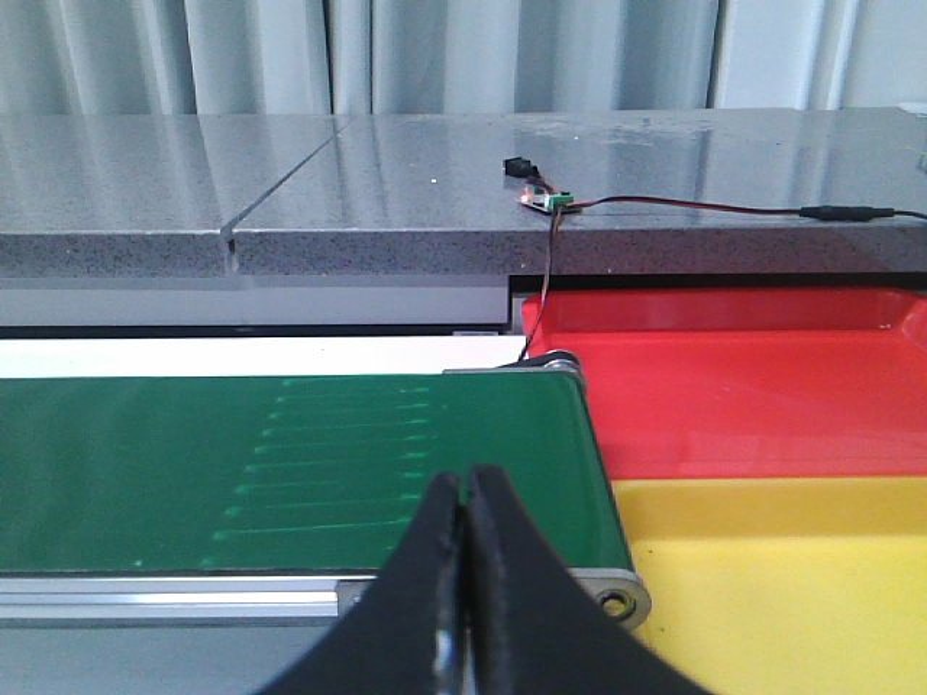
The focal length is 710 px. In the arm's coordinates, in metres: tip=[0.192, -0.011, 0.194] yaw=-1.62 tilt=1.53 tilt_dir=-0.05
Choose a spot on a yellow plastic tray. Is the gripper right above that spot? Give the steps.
Yellow plastic tray: at (787, 585)
Spot straight below the gripper: below the picture
Offset right in the picture ≈ 0.152 m
Offset up in the picture ≈ 0.175 m
Picture right, in the arm's axes = (cos(yaw), sin(yaw)) = (cos(-1.62), sin(-1.62)) = (-0.049, -0.999)
Picture up, in the arm's axes = (-sin(yaw), cos(yaw)) = (0.999, -0.049)
Move = offset right · picture right + offset up · picture up = 0.152 · (-0.049, -0.999) + 0.175 · (0.999, -0.049) = (0.167, -0.160) m
Goal = tip + move = (0.192, -0.011) + (0.167, -0.160) = (0.359, -0.171) m
Length of the move = √(0.167² + (-0.160)²) = 0.231 m
Lined up (within 0.02 m)? 0.231 ≥ 0.02, so no
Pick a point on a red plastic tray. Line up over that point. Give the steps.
Red plastic tray: at (716, 382)
Spot straight below the gripper: below the picture
Offset right in the picture ≈ 0.182 m
Offset up in the picture ≈ 0.371 m
Picture right, in the arm's axes = (cos(yaw), sin(yaw)) = (cos(-1.62), sin(-1.62)) = (-0.049, -0.999)
Picture up, in the arm's axes = (-sin(yaw), cos(yaw)) = (0.999, -0.049)
Move = offset right · picture right + offset up · picture up = 0.182 · (-0.049, -0.999) + 0.371 · (0.999, -0.049) = (0.362, -0.200) m
Goal = tip + move = (0.192, -0.011) + (0.362, -0.200) = (0.554, -0.211) m
Length of the move = √(0.362² + (-0.200)²) = 0.414 m
Already lined up (within 0.02 m)? 0.414 ≥ 0.02, so no
